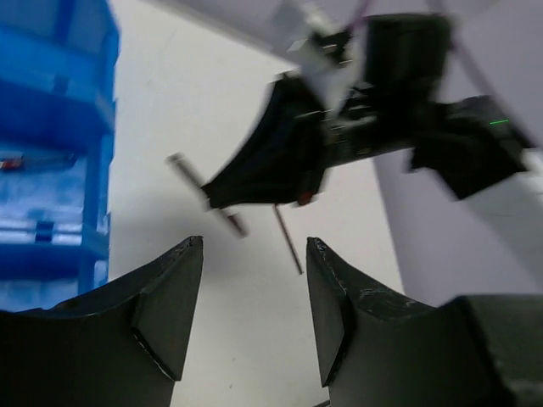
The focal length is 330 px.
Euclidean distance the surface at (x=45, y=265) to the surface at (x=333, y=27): 0.36m
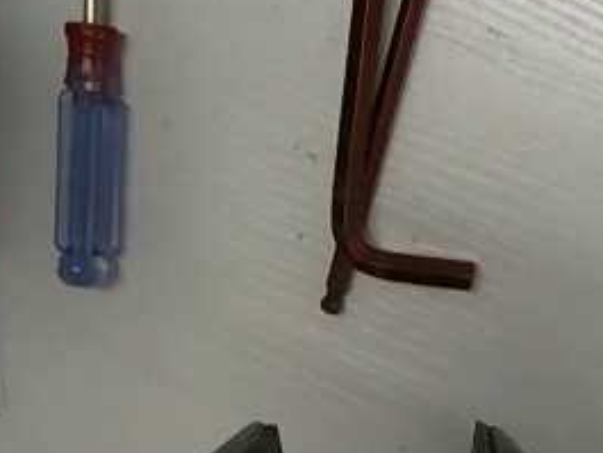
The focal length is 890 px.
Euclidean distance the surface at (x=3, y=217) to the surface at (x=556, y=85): 0.17m
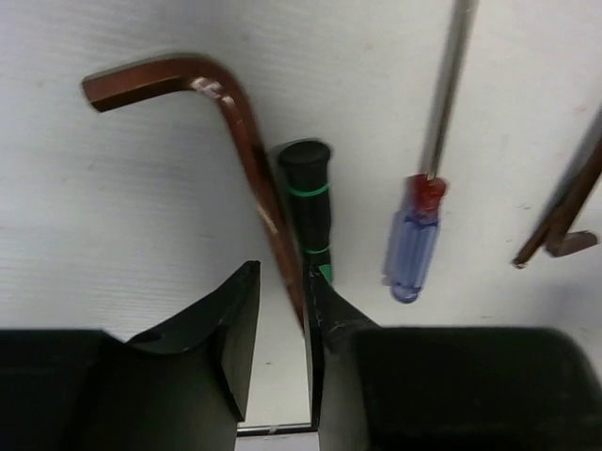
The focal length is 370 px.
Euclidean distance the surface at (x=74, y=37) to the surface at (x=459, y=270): 0.21m
